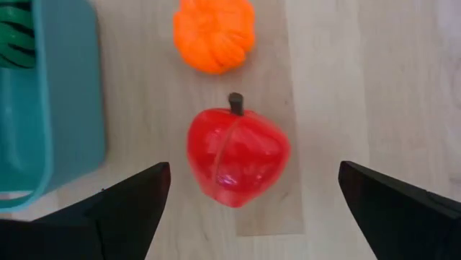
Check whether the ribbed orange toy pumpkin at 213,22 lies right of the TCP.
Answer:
no
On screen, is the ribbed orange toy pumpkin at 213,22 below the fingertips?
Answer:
no
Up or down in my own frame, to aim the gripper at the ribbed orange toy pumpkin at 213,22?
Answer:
up
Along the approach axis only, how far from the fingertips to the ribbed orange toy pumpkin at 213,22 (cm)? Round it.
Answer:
4 centimetres
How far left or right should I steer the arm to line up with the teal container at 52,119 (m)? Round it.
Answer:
0.11 metres left
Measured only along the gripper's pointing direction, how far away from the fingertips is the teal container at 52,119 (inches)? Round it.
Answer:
1 inch
